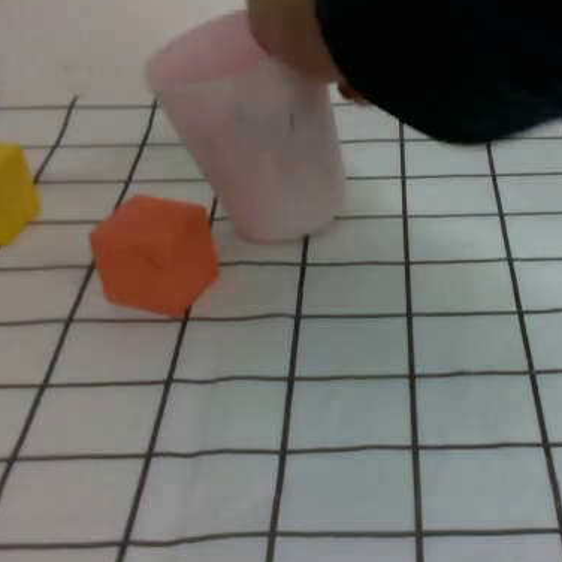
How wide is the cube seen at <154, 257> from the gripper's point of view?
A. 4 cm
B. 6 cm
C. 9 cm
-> A. 4 cm
